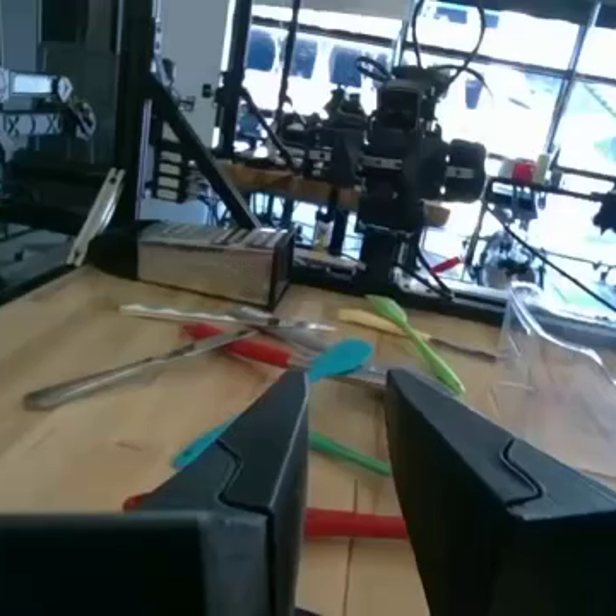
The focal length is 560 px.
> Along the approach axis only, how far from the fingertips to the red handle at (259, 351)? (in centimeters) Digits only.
36.6
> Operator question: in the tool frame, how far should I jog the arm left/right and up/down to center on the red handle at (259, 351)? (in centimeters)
left 5.1, down 16.3
